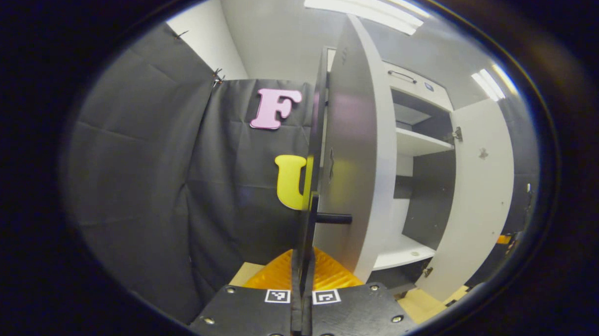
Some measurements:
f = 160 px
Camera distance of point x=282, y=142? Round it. about 27 inches
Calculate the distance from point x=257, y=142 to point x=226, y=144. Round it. about 6 inches
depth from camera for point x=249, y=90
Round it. about 28 inches
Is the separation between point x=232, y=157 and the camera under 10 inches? no
